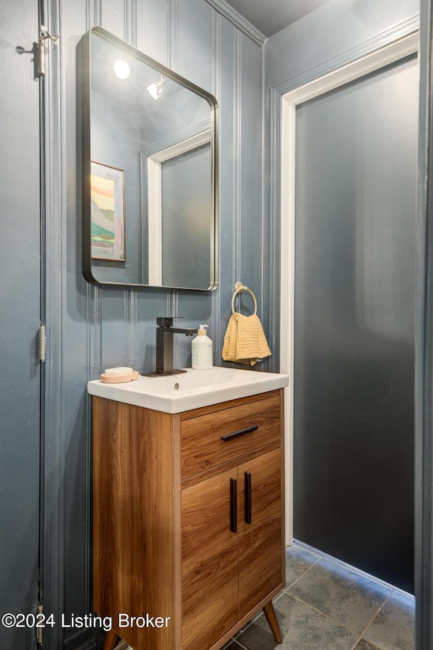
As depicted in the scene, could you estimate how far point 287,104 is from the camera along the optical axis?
6.33ft

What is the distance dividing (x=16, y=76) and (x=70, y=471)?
1192 mm

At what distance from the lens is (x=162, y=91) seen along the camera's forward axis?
58.2 inches

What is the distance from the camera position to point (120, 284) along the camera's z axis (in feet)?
4.39

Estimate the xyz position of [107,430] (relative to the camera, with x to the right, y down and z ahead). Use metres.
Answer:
(-0.34, 0.33, 1.22)

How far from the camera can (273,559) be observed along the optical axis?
1354 mm

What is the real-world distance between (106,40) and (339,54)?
1.01 meters

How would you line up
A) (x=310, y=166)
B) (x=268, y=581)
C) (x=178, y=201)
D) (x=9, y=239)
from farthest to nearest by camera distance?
(x=310, y=166) > (x=178, y=201) > (x=268, y=581) > (x=9, y=239)

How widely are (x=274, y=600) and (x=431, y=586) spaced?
131 centimetres

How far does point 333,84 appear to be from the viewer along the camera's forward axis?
177 centimetres

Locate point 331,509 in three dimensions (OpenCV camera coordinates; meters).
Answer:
(0.54, 0.87, 1.81)

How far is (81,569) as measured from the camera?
4.18 feet

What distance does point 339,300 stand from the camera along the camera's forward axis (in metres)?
1.79

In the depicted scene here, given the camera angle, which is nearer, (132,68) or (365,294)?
(132,68)

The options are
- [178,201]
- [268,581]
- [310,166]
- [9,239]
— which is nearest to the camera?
[9,239]

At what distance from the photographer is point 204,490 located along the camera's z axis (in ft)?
3.57

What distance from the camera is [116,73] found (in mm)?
1328

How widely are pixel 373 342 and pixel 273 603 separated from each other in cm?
114

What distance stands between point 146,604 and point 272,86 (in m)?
2.21

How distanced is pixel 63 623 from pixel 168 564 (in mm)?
526

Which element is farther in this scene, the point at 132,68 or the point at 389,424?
the point at 389,424

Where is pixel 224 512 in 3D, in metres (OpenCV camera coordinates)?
(0.03, 0.56, 1.16)

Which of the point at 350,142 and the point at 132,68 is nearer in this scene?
the point at 132,68
